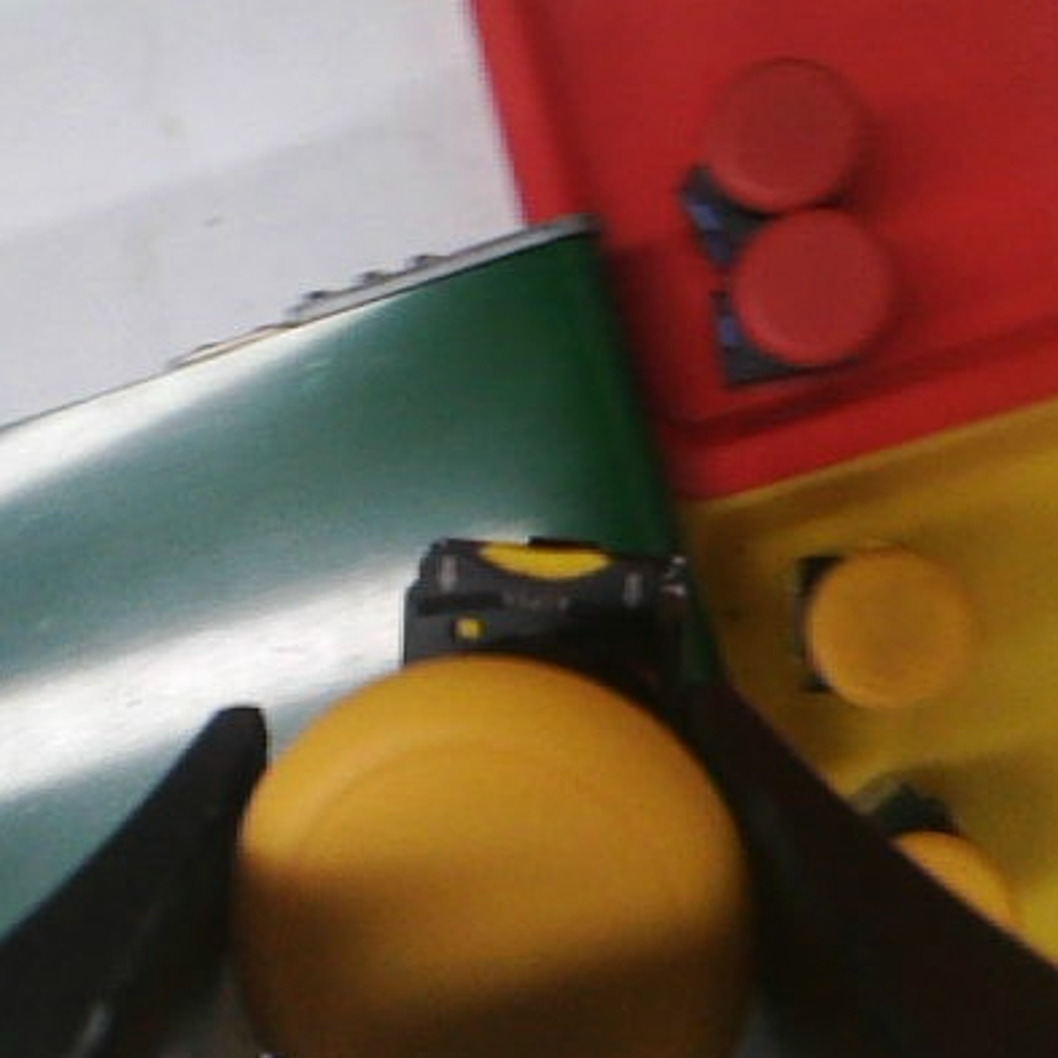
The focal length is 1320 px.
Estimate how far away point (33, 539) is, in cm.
33.3
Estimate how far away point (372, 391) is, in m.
0.328
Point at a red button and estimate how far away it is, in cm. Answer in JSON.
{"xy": [784, 135], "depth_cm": 31.5}
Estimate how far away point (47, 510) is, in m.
0.333
